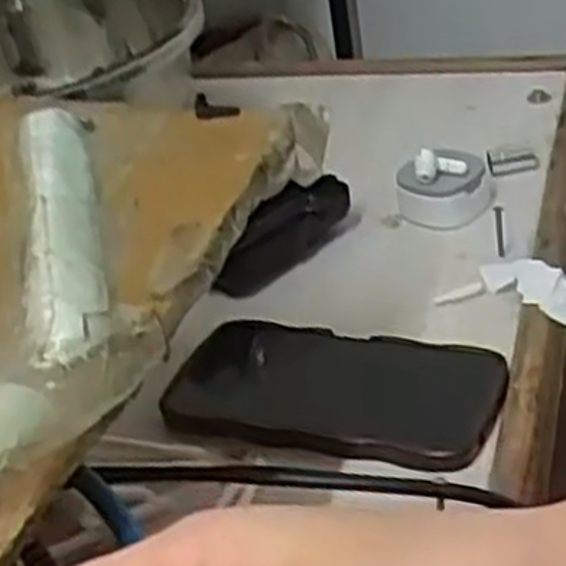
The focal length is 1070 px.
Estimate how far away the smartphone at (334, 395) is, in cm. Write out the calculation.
Opposite edges: (174, 375), (498, 415)
Actual size across the line of sight ≈ 16.6 cm
Size in pixels = √((498 − 174)² + (415 − 375)²) = 326 px
Distance = focal length × actual size ÷ size in pixels = 1070 × 16.6 ÷ 326 = 54.5 cm
